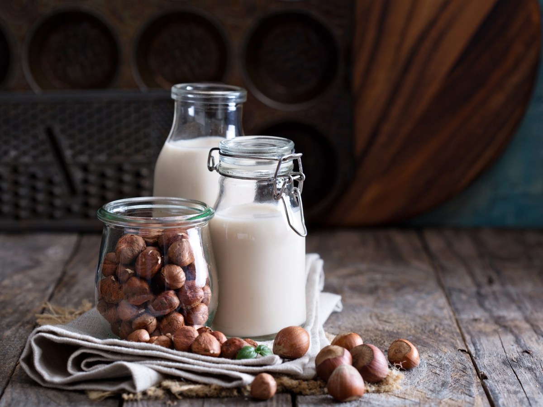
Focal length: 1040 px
<question>how wide the glass jar of hazelnuts @ (155,265) is?
A: 4 cm
B: 7 cm</question>
<answer>B</answer>
<question>Camera-to-beige cloth range?
A: 60 cm
B: 491 cm
C: 121 cm
D: 244 cm</question>
<answer>A</answer>
<question>how wide would u say the tall glass bottle of nut milk @ (258,236) is
A: 3 cm
B: 6 cm</question>
<answer>B</answer>
